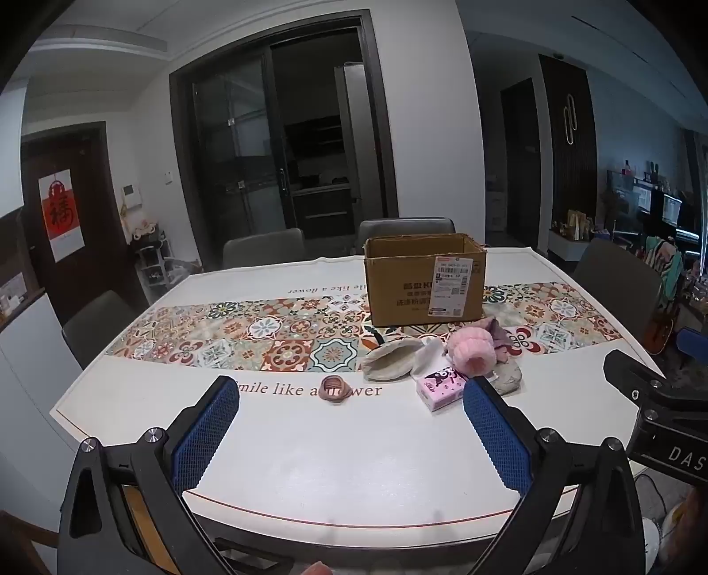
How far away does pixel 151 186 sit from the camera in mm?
1647

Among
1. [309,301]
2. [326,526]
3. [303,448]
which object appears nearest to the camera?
[326,526]

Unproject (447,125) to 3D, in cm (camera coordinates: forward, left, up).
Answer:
(131.3, -58.1, 105.4)

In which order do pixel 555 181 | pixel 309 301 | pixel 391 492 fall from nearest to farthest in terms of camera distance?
pixel 391 492 < pixel 309 301 < pixel 555 181

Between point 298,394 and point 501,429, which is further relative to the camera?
point 298,394

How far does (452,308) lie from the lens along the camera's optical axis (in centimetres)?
51.1

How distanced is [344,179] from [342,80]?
207.0cm

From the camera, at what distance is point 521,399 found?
331mm

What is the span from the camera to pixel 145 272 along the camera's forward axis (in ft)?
5.844

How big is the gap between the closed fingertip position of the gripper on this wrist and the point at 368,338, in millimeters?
400

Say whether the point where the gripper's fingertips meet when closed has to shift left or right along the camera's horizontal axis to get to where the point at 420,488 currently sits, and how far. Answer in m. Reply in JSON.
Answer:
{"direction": "right", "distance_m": 0.080}

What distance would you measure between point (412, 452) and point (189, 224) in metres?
2.149

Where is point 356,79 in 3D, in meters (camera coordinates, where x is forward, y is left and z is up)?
(1.372, -0.041, 1.473)

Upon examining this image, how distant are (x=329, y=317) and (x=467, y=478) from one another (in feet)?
1.456

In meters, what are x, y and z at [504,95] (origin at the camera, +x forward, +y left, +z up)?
(2.325, -1.985, 2.653)

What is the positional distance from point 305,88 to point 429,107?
2.513 meters

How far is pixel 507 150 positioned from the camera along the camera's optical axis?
280.2 centimetres

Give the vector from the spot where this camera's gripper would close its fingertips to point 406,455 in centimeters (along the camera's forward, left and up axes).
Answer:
(16.6, -7.0, -16.0)

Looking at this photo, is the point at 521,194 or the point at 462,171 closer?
the point at 462,171

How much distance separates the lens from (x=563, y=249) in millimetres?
1938

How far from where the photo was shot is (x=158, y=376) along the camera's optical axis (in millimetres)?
476

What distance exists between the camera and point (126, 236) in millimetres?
1617

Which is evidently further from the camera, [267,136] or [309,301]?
[267,136]

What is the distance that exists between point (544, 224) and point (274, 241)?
2762 mm

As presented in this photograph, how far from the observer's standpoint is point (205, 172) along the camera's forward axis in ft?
5.550

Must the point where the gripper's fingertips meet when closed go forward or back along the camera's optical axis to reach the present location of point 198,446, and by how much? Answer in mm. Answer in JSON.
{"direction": "back", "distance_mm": 59}

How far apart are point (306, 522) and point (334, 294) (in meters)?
0.553
